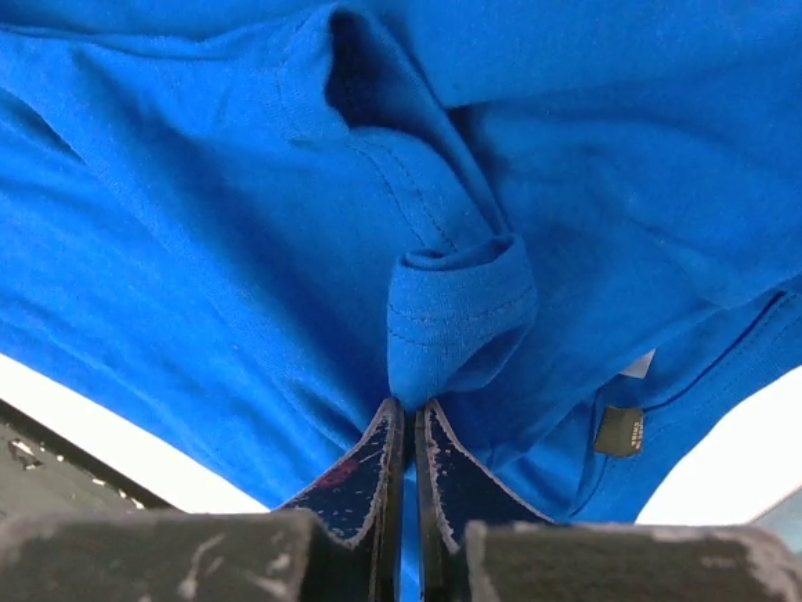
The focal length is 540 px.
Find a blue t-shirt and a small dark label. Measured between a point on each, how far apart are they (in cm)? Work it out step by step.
Blue t-shirt: at (278, 215), depth ≈ 16.2 cm
Small dark label: at (622, 429), depth ≈ 16.0 cm
Offset in the image plane ≈ 12.1 cm
Depth offset = 16.2 - 16.0 = 0.2 cm
Distance = sqrt(offset in the image plane^2 + depth offset^2) = sqrt(12.1^2 + 0.2^2) = 12.1 cm
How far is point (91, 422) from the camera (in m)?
0.252
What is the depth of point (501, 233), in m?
0.143
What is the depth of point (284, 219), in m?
0.163
